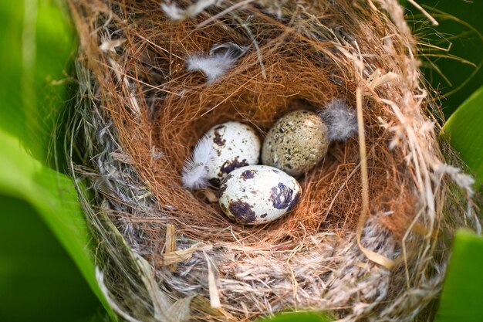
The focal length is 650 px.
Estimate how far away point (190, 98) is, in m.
0.273
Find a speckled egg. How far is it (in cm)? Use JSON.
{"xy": [258, 194], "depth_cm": 25.8}
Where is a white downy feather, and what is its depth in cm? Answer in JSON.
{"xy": [216, 60], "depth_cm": 26.3}
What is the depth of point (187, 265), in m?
0.242
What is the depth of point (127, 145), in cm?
25.0
